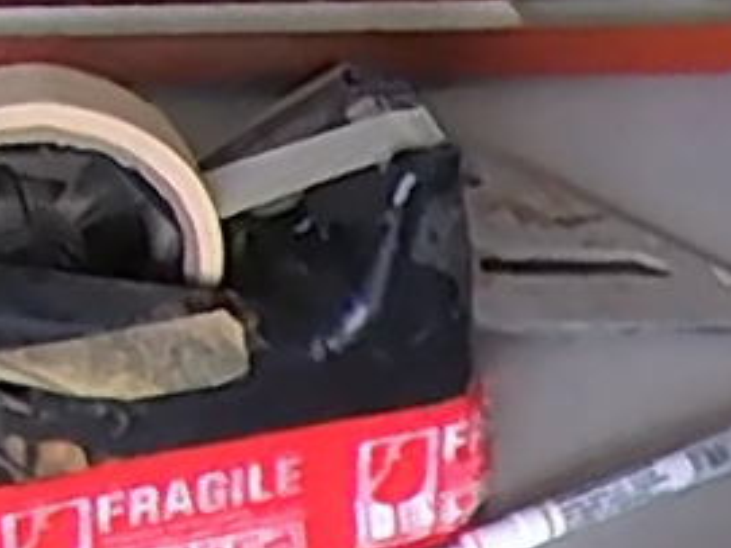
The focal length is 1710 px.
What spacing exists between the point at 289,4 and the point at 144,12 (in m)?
0.05

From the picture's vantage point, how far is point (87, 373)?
1.244 ft

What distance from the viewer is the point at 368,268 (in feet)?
1.30

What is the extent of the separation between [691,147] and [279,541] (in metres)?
0.27

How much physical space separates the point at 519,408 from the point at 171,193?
0.15 m

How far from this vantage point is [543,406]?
50.2 cm

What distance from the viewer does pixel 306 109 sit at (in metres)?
0.59

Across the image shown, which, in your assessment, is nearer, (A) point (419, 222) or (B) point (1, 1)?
(A) point (419, 222)

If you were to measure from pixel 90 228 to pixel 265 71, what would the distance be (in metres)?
0.25

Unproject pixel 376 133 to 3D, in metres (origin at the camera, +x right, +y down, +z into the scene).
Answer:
(0.002, -0.033, 0.403)

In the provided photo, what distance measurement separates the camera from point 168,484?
405mm

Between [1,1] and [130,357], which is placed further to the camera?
[1,1]

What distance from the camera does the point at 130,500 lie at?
40.4 cm

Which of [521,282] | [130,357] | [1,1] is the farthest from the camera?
[1,1]

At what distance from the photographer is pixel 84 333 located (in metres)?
0.38

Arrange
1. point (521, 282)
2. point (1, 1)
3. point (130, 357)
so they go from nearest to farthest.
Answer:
point (130, 357) < point (521, 282) < point (1, 1)

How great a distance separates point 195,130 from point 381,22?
8.0 centimetres

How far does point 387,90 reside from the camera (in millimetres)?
417

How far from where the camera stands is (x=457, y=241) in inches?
15.77

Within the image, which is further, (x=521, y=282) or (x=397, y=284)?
(x=521, y=282)

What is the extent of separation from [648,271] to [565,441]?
0.246 feet

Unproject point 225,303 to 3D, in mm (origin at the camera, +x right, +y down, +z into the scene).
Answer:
(-32, 7, 393)

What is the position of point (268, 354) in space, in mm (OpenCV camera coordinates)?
(-23, 19, 403)
